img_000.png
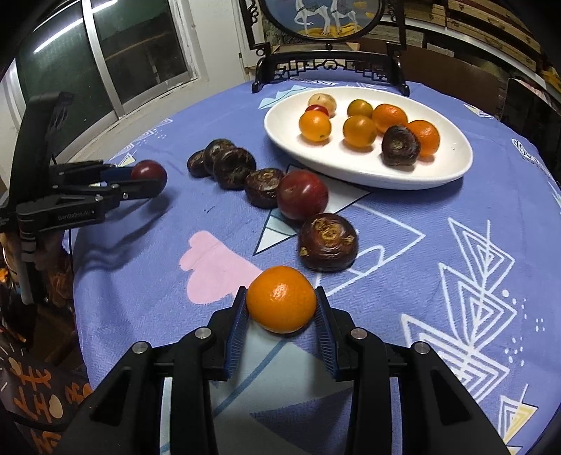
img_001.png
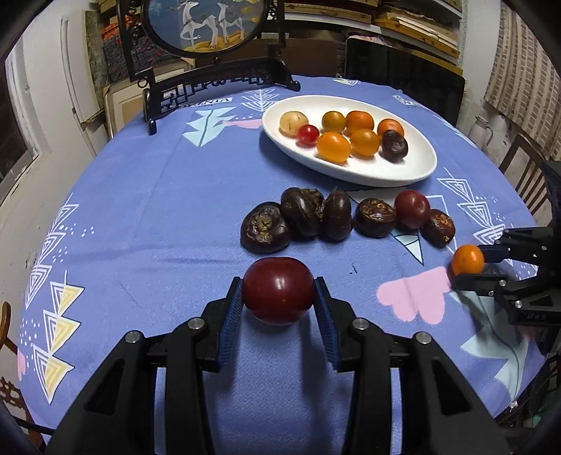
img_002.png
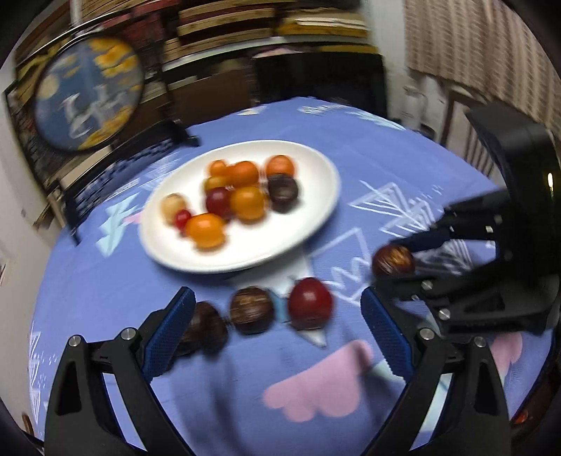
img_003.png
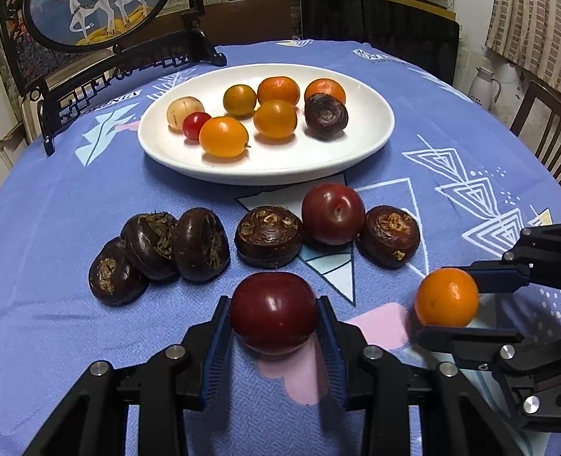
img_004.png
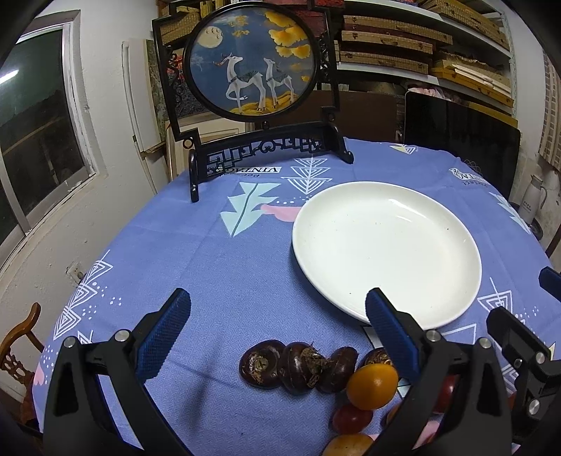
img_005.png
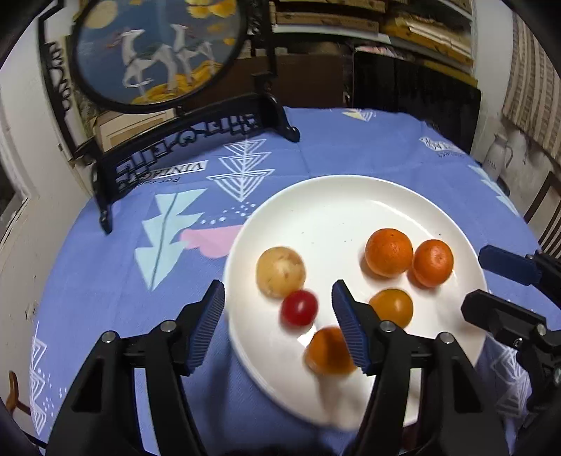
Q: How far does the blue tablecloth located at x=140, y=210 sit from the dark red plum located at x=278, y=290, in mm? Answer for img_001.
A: 195 millimetres.
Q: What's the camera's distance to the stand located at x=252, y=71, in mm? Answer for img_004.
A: 363 millimetres.
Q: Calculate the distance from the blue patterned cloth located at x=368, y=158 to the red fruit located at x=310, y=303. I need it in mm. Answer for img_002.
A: 276 millimetres.
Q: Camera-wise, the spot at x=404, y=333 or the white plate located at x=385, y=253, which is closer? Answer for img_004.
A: The spot at x=404, y=333.
